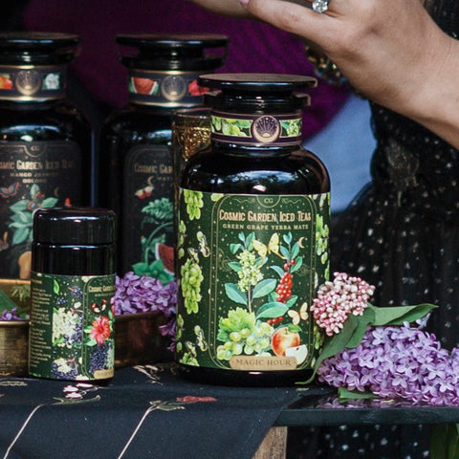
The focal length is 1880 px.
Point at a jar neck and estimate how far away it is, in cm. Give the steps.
Pixel: (256, 128)
Opposite edges: (211, 127), (300, 130)
Size in pixels = √((300 - 211)² + (130 - 127)²) = 89 px
Real size ≈ 5.8 cm
Depth = focal length · real size / size in pixels = 1880 · 5.8 / 89 = 122.5 cm
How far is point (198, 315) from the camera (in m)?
1.23
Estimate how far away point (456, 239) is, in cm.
149.1
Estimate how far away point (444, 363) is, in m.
1.21
